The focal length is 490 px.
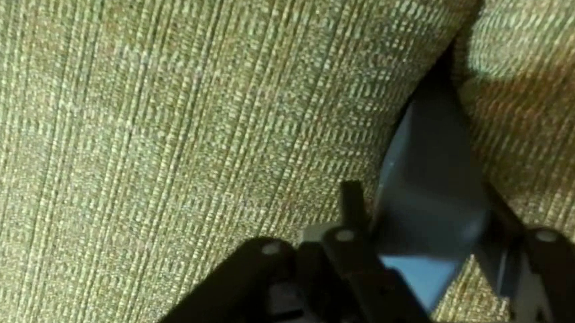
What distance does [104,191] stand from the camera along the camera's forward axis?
0.22 m

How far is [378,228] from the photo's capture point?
5.66 inches

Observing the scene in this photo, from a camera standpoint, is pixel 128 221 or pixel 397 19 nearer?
pixel 397 19

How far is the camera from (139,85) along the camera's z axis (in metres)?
0.20

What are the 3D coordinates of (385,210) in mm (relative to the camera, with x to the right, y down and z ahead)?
(29, 14, 142)

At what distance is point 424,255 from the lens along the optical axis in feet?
0.47

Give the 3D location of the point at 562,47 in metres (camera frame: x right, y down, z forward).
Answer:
(0.100, -0.042, 0.173)

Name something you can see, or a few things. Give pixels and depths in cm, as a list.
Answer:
- cushions [192,95]: 19.5 cm
- black remote [436,155]: 16.0 cm

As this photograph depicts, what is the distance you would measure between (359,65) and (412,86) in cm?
3.4

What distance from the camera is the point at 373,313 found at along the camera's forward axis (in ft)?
0.29

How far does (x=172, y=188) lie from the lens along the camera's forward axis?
212 millimetres

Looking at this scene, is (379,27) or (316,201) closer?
(379,27)

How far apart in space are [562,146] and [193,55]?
0.14 meters

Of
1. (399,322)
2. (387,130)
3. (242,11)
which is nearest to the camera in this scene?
(399,322)

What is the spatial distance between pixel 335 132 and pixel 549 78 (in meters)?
0.08

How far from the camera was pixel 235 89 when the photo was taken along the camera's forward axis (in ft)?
0.63

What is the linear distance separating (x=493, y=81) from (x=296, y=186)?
0.304 feet

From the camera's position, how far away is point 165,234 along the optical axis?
221 millimetres
